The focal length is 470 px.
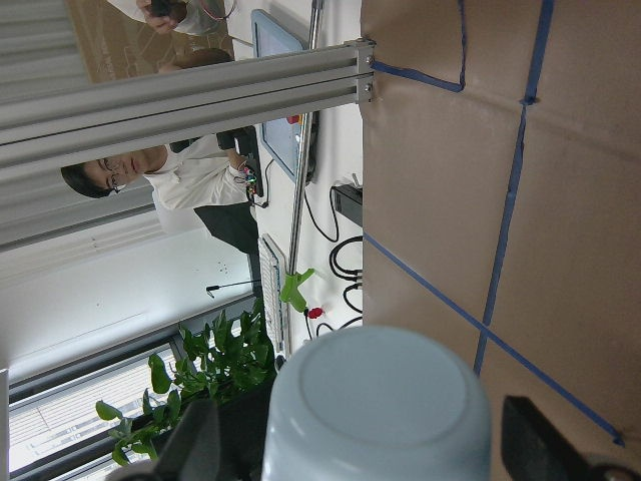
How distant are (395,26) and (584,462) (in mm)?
466

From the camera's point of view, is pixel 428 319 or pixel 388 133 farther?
pixel 428 319

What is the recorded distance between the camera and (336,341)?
12.7cm

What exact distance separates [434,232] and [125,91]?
0.352 meters

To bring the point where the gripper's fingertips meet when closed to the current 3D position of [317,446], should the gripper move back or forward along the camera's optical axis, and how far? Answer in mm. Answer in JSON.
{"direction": "back", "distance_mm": 56}

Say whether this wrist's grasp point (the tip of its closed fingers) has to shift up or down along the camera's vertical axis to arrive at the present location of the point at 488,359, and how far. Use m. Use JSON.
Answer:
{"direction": "down", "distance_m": 0.076}

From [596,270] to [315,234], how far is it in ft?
2.308

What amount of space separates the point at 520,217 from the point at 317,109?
243mm

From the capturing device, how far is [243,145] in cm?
119.0

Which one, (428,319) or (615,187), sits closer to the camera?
(615,187)

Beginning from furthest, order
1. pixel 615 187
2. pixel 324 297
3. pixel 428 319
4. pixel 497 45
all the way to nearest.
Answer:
pixel 324 297, pixel 428 319, pixel 497 45, pixel 615 187

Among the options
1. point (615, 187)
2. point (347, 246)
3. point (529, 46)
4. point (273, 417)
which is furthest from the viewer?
point (347, 246)

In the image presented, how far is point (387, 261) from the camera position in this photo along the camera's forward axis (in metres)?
0.652

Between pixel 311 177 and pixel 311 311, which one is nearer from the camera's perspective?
pixel 311 177

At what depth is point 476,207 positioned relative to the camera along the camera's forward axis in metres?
0.468

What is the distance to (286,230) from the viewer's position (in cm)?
118.6

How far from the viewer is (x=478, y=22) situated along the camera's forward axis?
1.304 feet

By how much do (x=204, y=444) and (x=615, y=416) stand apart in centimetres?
40.3

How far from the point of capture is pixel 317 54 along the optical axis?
0.495 meters

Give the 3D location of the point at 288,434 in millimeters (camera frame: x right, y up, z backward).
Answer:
(-8, -46, -109)

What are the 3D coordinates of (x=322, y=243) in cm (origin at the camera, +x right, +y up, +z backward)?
(-0.1, -0.5, -102.1)

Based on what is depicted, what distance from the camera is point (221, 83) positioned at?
456 millimetres

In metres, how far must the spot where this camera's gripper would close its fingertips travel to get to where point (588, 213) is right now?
0.292

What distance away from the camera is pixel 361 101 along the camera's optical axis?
545mm

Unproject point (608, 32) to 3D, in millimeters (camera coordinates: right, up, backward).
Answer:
(191, 139, -309)

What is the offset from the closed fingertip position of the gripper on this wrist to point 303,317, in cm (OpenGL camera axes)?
(-6.3, -15.4, -112.9)

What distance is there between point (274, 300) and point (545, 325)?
3.358 ft
